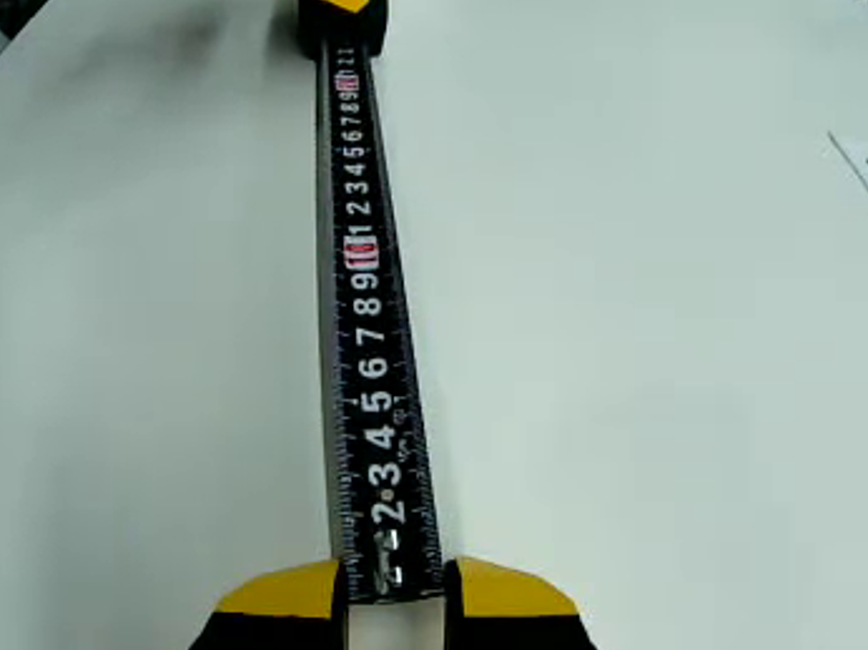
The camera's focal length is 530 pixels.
will need to grip the tape measure, how wide is it
I need it in inches. Roughly is fine. Number only. 1
The tape measure — depth in inches? Roughly is fine. Number only. 4
